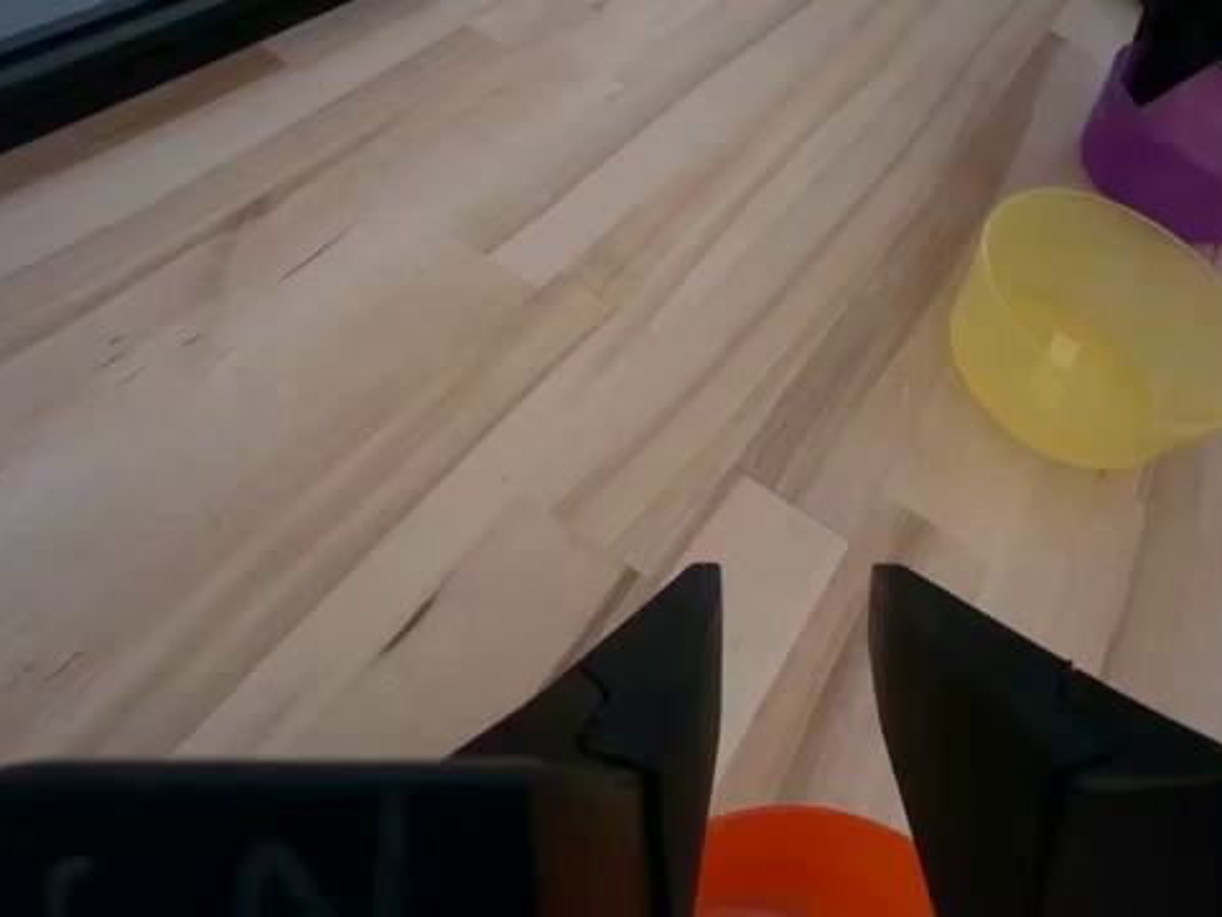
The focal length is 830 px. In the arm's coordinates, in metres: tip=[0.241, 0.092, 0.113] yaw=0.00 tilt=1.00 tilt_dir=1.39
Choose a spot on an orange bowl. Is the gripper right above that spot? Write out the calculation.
Orange bowl: pixel (803, 862)
Where the gripper would land: (641, 826)
Error right in the image ≈ 0.041 m
Error up in the image ≈ -0.007 m
Image right, in the arm's axes = (cos(yaw), sin(yaw)) = (cos(0.00), sin(0.00)) = (1.000, 0.000)
Image up, in the arm's axes = (-sin(yaw), cos(yaw)) = (0.000, 1.000)
Move = error right · image right + error up · image up = 0.041 · (1.000, 0.000) + (-0.007) · (0.000, 1.000) = (0.041, -0.007) m
Target = tip + move = (0.241, 0.092) + (0.041, -0.007) = (0.282, 0.085) m
Length of the move = √(0.041² + (-0.007)²) = 0.042 m
Lined up (within 0.02 m)? 0.042 ≥ 0.02, so no
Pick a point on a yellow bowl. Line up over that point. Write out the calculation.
Yellow bowl: pixel (1108, 355)
Where the gripper would land: (641, 826)
Error right in the image ≈ 0.189 m
Error up in the image ≈ 0.198 m
Image right, in the arm's axes = (cos(yaw), sin(yaw)) = (cos(0.00), sin(0.00)) = (1.000, 0.000)
Image up, in the arm's axes = (-sin(yaw), cos(yaw)) = (0.000, 1.000)
Move = error right · image right + error up · image up = 0.189 · (1.000, 0.000) + 0.198 · (0.000, 1.000) = (0.189, 0.198) m
Target = tip + move = (0.241, 0.092) + (0.189, 0.198) = (0.430, 0.290) m
Length of the move = √(0.189² + 0.198²) = 0.274 m
Already lined up (within 0.02 m)? 0.274 ≥ 0.02, so no
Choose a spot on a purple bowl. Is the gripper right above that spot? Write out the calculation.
Purple bowl: pixel (1202, 156)
Where the gripper would land: (641, 826)
Error right in the image ≈ 0.259 m
Error up in the image ≈ 0.321 m
Image right, in the arm's axes = (cos(yaw), sin(yaw)) = (cos(0.00), sin(0.00)) = (1.000, 0.000)
Image up, in the arm's axes = (-sin(yaw), cos(yaw)) = (0.000, 1.000)
Move = error right · image right + error up · image up = 0.259 · (1.000, 0.000) + 0.321 · (0.000, 1.000) = (0.259, 0.321) m
Target = tip + move = (0.241, 0.092) + (0.259, 0.321) = (0.500, 0.413) m
Length of the move = √(0.259² + 0.321²) = 0.412 m
Lined up (within 0.02 m)? 0.412 ≥ 0.02, so no
